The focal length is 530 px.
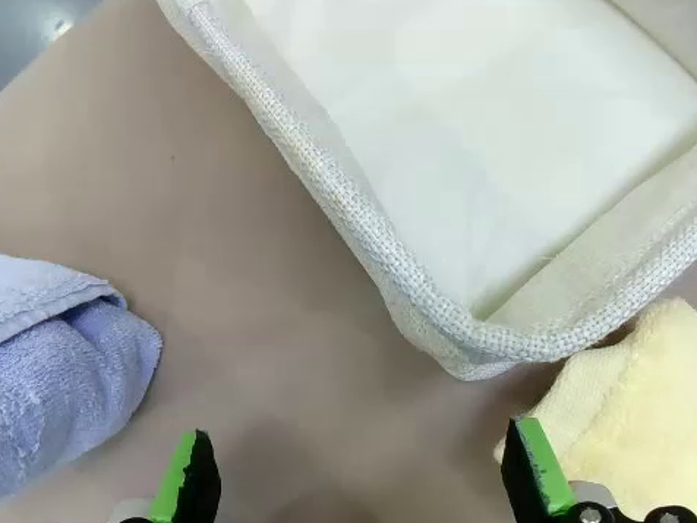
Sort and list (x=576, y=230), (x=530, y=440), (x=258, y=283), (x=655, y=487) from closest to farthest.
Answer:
(x=530, y=440) < (x=655, y=487) < (x=576, y=230) < (x=258, y=283)

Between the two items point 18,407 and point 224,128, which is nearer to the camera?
point 18,407

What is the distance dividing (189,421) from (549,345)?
0.200 m

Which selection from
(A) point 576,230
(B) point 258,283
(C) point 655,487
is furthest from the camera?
(B) point 258,283

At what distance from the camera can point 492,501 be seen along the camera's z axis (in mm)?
222

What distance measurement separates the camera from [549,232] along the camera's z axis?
9.20 inches

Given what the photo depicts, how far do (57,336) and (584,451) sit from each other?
7.98 inches

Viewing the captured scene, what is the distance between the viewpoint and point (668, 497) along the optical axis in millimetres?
148

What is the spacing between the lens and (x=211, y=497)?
0.422 feet

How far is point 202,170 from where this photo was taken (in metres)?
0.270

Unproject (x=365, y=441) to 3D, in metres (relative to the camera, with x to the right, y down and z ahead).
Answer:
(0.008, 0.083, 0.235)

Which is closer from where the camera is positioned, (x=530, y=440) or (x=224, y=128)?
(x=530, y=440)

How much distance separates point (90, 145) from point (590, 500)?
0.303 metres

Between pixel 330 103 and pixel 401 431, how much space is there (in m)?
0.163

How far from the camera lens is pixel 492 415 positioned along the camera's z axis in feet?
0.750

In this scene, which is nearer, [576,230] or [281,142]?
[281,142]

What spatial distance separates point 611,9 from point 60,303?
0.316 metres

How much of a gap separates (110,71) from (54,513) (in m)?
0.268

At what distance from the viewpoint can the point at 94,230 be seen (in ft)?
0.899

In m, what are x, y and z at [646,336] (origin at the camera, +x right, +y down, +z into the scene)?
(0.107, 0.025, 0.168)

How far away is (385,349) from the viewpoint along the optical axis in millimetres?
241

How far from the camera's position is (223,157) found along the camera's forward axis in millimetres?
269

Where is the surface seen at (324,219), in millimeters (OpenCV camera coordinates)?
(-12, -21, 255)
